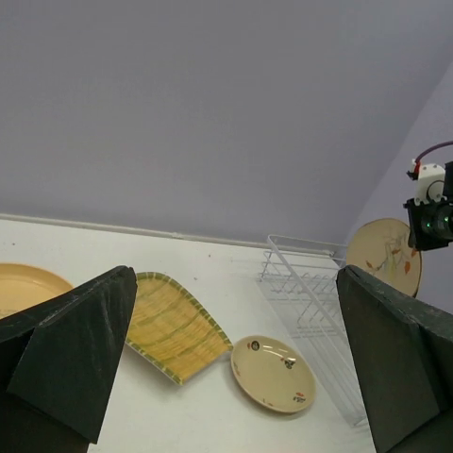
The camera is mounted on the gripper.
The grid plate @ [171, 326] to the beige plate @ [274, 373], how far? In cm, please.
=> 18.8 cm
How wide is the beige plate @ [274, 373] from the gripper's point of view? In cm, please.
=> 15.2 cm
